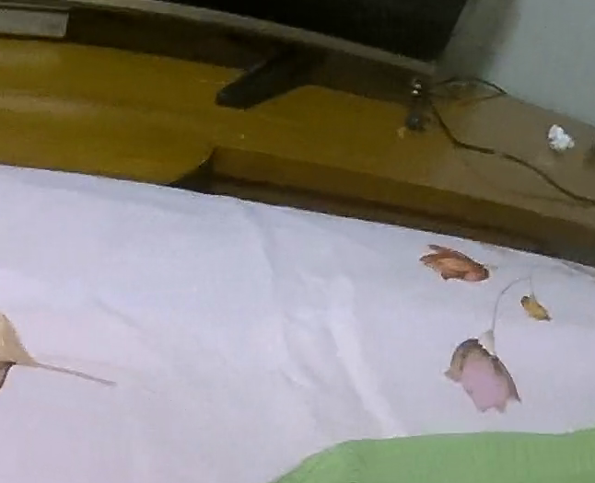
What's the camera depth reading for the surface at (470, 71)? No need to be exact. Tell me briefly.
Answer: The camera is 1027mm from the surface at (470, 71).
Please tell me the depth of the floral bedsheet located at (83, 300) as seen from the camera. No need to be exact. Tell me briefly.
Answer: The floral bedsheet located at (83, 300) sits about 218mm away.
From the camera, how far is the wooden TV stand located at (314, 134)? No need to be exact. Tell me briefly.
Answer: Roughly 645mm from the viewpoint.
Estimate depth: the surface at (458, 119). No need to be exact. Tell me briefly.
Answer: About 819mm from the camera.
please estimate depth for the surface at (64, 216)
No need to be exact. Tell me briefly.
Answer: Its depth is about 254mm.
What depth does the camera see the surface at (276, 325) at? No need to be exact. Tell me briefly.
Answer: Depth: 237mm.
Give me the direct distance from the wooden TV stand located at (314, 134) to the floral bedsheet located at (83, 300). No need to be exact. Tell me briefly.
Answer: 450mm
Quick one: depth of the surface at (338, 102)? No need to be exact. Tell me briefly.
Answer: I'd estimate 738mm.
